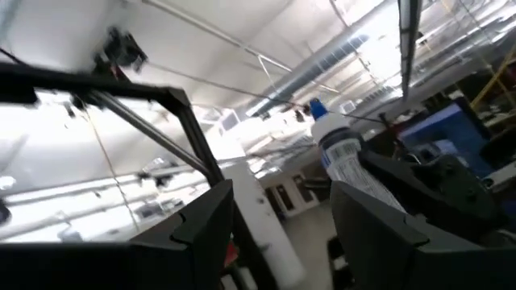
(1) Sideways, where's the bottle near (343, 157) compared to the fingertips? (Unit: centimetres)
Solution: Right by 4.3 cm
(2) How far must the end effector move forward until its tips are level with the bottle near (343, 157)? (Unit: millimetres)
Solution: 59 mm
